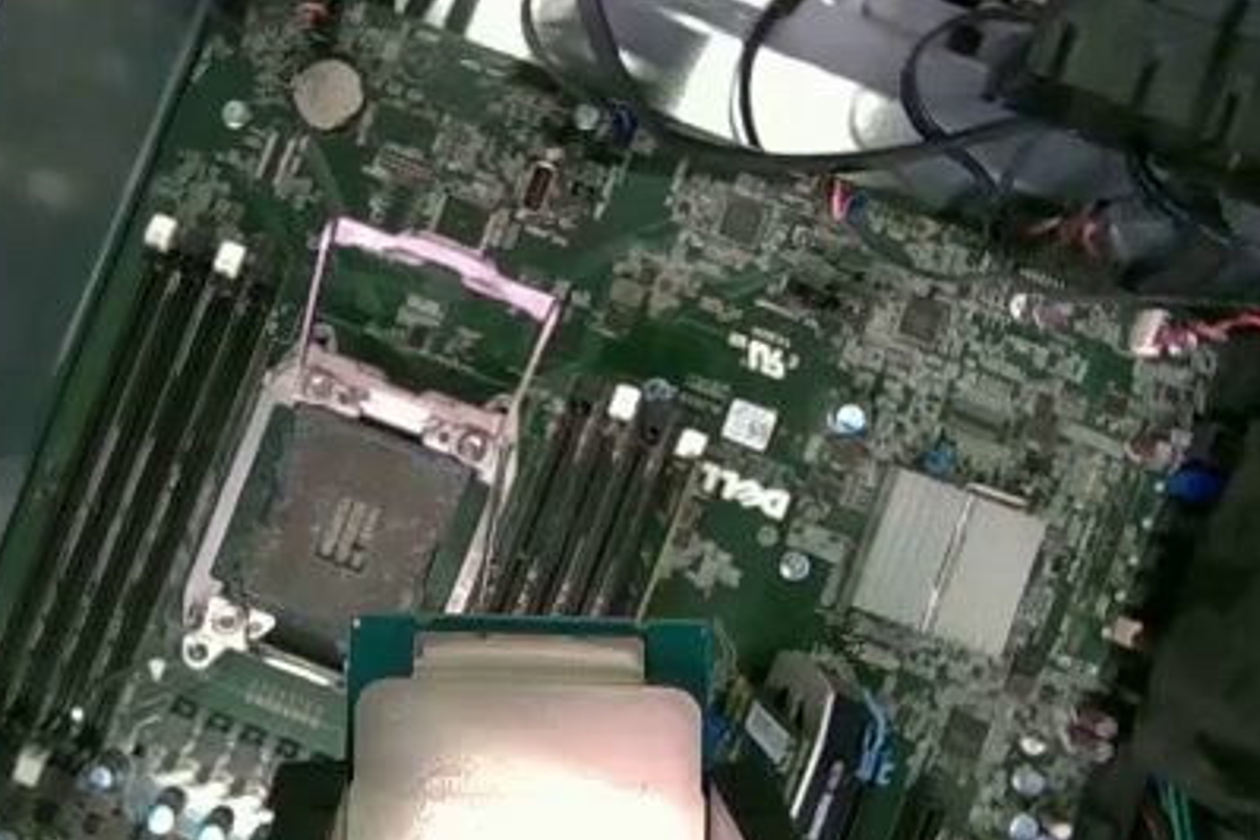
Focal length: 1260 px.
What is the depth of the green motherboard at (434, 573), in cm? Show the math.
Physical size ~ 30.7 cm
Endpoints: (51, 431), (1078, 813)
Size in the image = sqrt((1078 - 51)**2 + (813 - 431)**2) = 1096 px
Depth = focal length * physical size / size in the image = 1260 * 30.7 / 1096 = 35.3 cm
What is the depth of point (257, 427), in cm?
35.4
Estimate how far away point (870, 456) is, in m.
0.35
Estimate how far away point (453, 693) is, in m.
0.15
